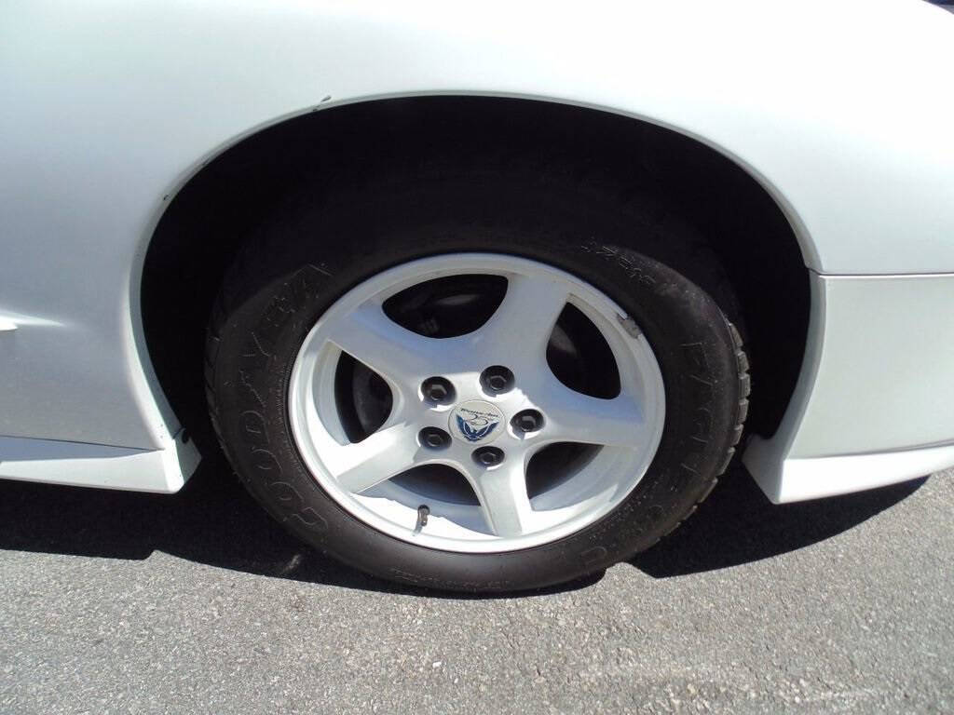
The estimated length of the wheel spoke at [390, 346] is 0.5ft.
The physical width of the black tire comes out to 2.0ft.
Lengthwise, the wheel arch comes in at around 2.4ft.
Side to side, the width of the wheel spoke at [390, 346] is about 0.2ft.
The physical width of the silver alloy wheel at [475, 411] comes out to 1.5ft.
